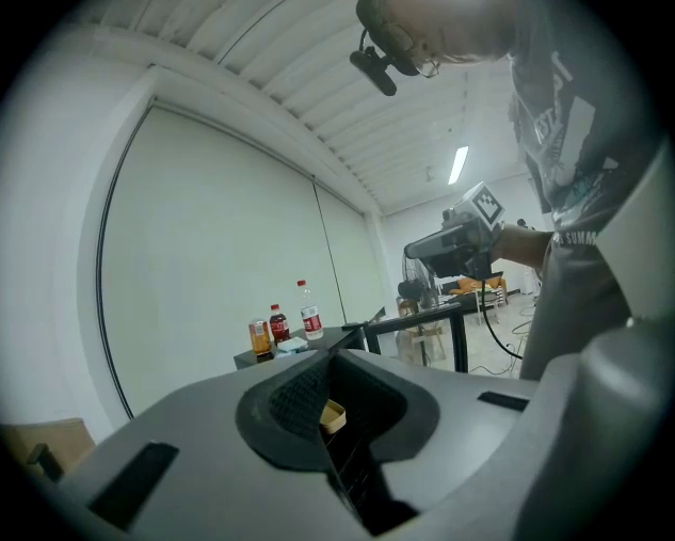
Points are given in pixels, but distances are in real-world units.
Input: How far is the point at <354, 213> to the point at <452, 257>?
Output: 275.3 centimetres
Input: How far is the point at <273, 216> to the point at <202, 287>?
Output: 73.5 centimetres
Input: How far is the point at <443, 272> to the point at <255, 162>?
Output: 148.7 centimetres
